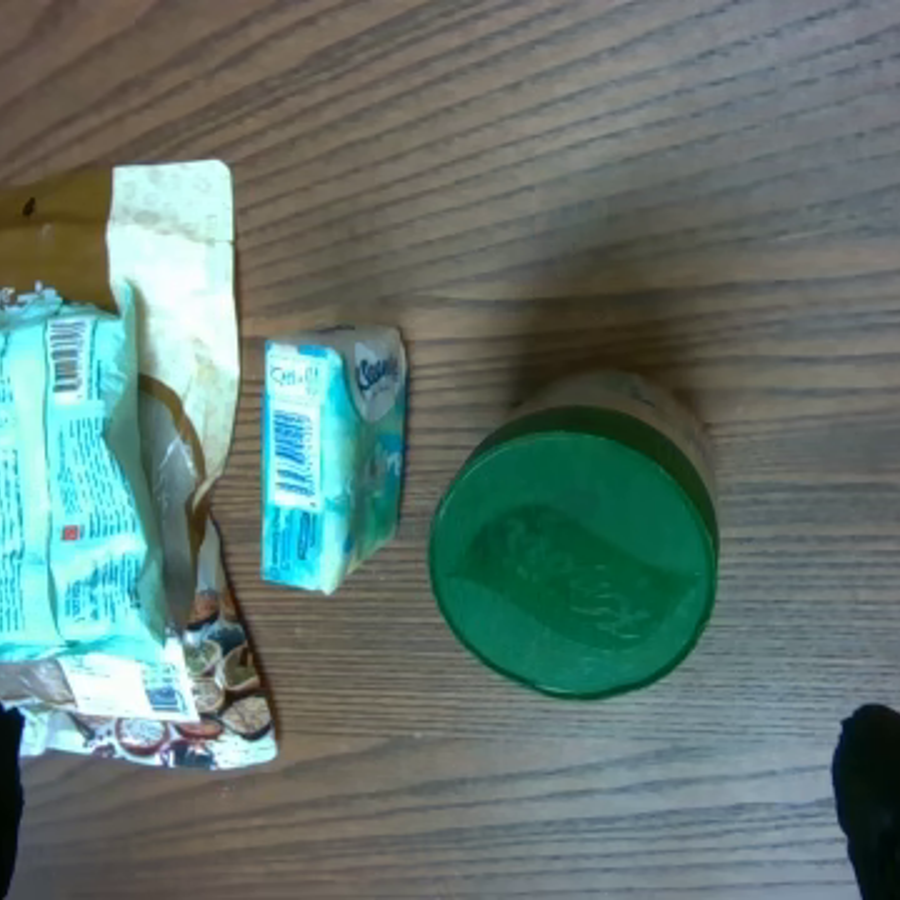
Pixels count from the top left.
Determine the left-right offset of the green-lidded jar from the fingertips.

Right 2.7 cm

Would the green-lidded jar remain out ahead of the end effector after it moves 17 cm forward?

No

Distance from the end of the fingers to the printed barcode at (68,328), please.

Approx. 22.5 cm

